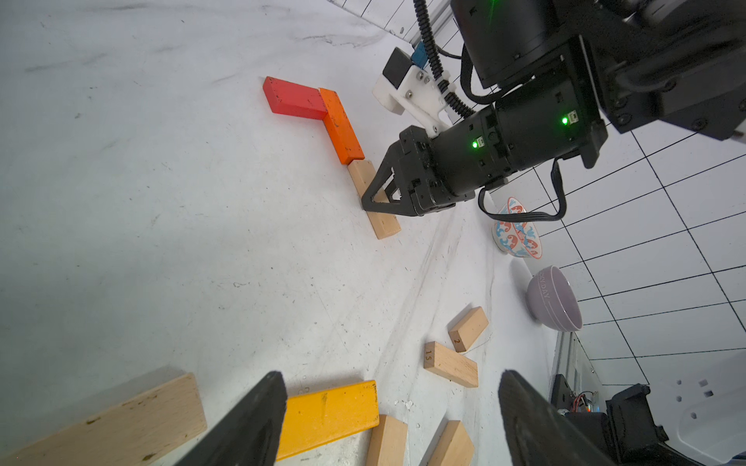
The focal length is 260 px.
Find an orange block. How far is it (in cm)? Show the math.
Position in the image: (338, 125)
Endpoints: (322, 88), (353, 160)
Span in the image = √((353 - 322)² + (160 - 88)²) = 78 px
Actual span ≈ 8.9 cm
Depth = focal length × actual span / span in the image = 260 × 8.9 / 78 = 29.7 cm
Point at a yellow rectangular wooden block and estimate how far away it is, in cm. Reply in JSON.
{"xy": [447, 363], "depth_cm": 27.5}
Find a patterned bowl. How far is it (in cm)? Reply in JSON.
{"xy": [516, 237], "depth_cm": 46.2}
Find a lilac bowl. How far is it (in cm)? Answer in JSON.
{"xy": [550, 296], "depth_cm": 45.6}
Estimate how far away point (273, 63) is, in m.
0.289
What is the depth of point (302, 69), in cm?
31.9
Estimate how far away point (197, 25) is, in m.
0.239
